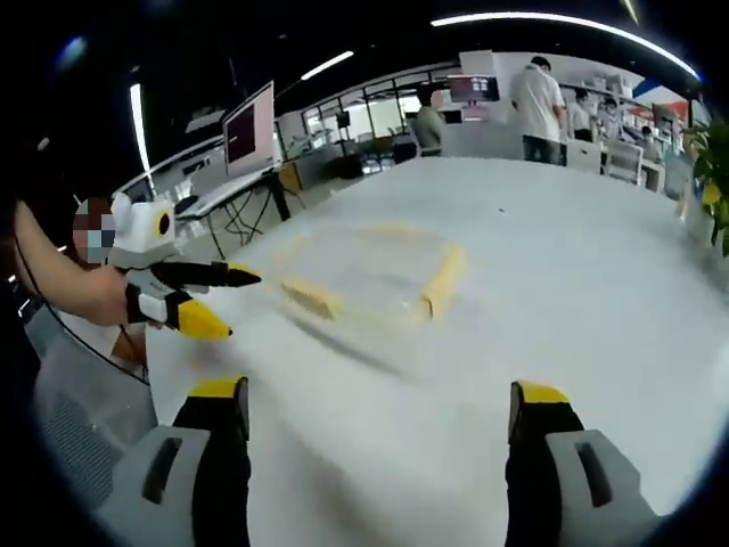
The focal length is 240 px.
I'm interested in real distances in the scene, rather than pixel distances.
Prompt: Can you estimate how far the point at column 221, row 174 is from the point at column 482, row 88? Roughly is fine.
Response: Close to 4.93 meters.

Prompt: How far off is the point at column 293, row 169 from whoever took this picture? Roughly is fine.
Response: 4.37 meters.

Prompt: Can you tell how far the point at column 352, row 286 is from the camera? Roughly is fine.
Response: Looks like 0.30 meters.

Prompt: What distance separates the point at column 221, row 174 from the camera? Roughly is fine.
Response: Roughly 3.95 meters.

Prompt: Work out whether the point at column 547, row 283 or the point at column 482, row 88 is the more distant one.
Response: the point at column 482, row 88

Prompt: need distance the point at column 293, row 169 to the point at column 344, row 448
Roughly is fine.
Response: roughly 5.09 meters

